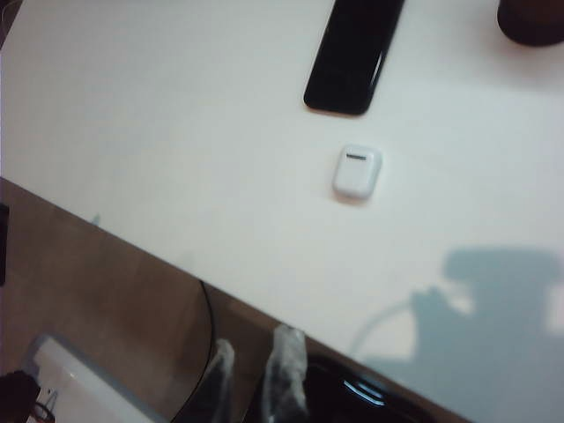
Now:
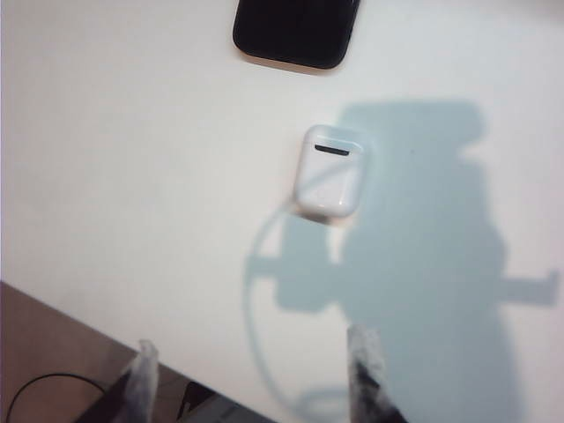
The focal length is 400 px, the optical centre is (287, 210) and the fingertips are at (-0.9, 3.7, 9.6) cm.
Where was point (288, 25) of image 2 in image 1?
[336, 91]
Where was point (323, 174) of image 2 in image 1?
[350, 170]
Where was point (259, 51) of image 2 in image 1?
[318, 105]
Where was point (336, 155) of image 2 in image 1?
[358, 160]
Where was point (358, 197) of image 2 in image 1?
[371, 187]
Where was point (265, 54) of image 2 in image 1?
[322, 107]
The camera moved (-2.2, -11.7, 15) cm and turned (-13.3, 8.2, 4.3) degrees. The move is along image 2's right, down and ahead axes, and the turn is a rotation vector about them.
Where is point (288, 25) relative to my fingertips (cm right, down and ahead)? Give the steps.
Match in image 1: (336, 91)
Lens distortion: small
Without the rotation = (336, 91) rotated by (13.3, -8.2, -4.3) degrees = (267, -20)
Shift in y = -20 - 25 = -45 px
Pixels from centre = -20 - 210 = -230 px
Depth = (focal length · move down - pixels from centre · move ahead) / shift = (400 · (-11.7) - (-230) · 15) / (-45) = (-4680 - (-3450)) / (-45) = -1230 / (-45) = 27.3 cm
Right of the camera = (x - centre x) · depth / focal length = (288 - 287) · 27.3 / 400 = 0.1 cm
Down from the camera = (y - centre y) · depth / focal length = (25 - 210) · 27.3 / 400 = -12.6 cm
From the fingertips = (right, down, depth) - fingertips = (0.1, -12.6, 27.3) - (-0.9, 3.7, 9.6) = (1.0, -16.3, 17.7) cm
If I closed now, would that point be between the fingertips? no
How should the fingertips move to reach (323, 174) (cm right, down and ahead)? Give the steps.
Match in image 1: (350, 170)
Lens distortion: small
Without the rotation = (350, 170) rotated by (13.3, -8.2, -4.3) degrees = (287, 70)
Shift in y = 70 - 174 = -104 px
Pixels from centre = 70 - 210 = -140 px
Depth = (focal length · move down - pixels from centre · move ahead) / shift = (400 · (-11.7) - (-140) · 15) / (-104) = (-4680 - (-2100)) / (-104) = -2580 / (-104) = 24.8 cm
Right of the camera = (x - centre x) · depth / focal length = (323 - 287) · 24.8 / 400 = 2.2 cm
Down from the camera = (y - centre y) · depth / focal length = (174 - 210) · 24.8 / 400 = -2.2 cm
From the fingertips = (right, down, depth) - fingertips = (2.2, -2.2, 24.8) - (-0.9, 3.7, 9.6) = (3.1, -5.9, 15.2) cm
If I closed now, would that point be between the fingertips? no
